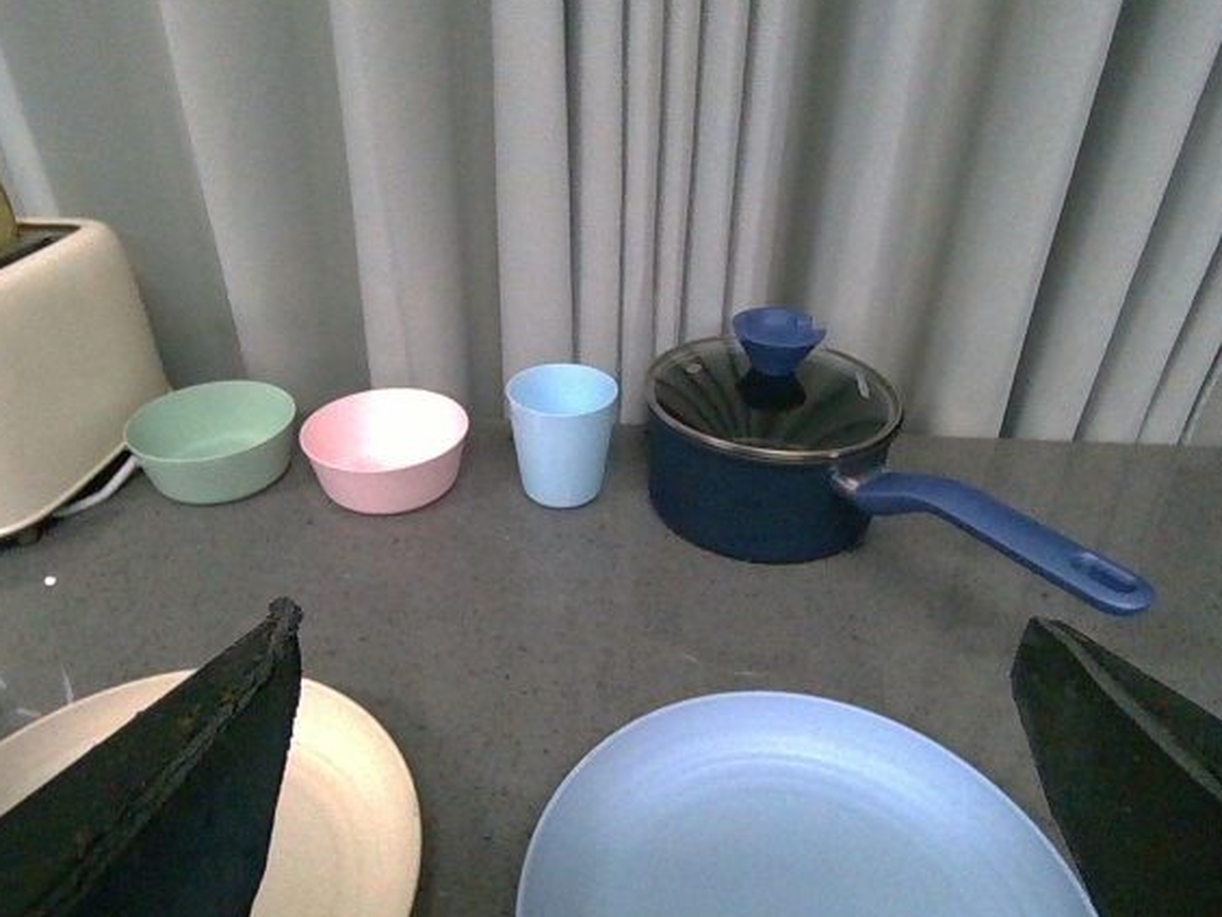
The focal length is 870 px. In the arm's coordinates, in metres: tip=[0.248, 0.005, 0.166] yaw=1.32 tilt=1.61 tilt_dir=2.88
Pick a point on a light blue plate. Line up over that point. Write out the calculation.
Light blue plate: at (804, 840)
Where the gripper would land: below the picture
Error right in the picture ≈ 0.085 m
Error up in the picture ≈ 0.175 m
Picture right, in the arm's axes = (cos(yaw), sin(yaw)) = (cos(1.32), sin(1.32)) = (0.248, 0.969)
Picture up, in the arm's axes = (-sin(yaw), cos(yaw)) = (-0.969, 0.248)
Move = error right × picture right + error up × picture up = 0.085 × (0.248, 0.969) + 0.175 × (-0.969, 0.248) = (-0.148, 0.126) m
New position = tip + move = (0.248, 0.005) + (-0.148, 0.126) = (0.100, 0.131) m
Distance to move = √((-0.148)² + 0.126²) = 0.194 m
Lined up before moving (within 0.02 m)? 0.194 ≥ 0.02, so no
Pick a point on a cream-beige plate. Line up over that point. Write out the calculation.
Cream-beige plate: at (352, 816)
Where the gripper would land: below the picture
Error right in the picture ≈ -0.114 m
Error up in the picture ≈ 0.178 m
Picture right, in the arm's axes = (cos(yaw), sin(yaw)) = (cos(1.32), sin(1.32)) = (0.248, 0.969)
Picture up, in the arm's axes = (-sin(yaw), cos(yaw)) = (-0.969, 0.248)
Move = error right × picture right + error up × picture up = -0.114 × (0.248, 0.969) + 0.178 × (-0.969, 0.248) = (-0.201, -0.066) m
New position = tip + move = (0.248, 0.005) + (-0.201, -0.066) = (0.047, -0.061) m
Distance to move = √((-0.201)² + (-0.066)²) = 0.212 m
Lined up before moving (within 0.02 m)? 0.212 ≥ 0.02, so no
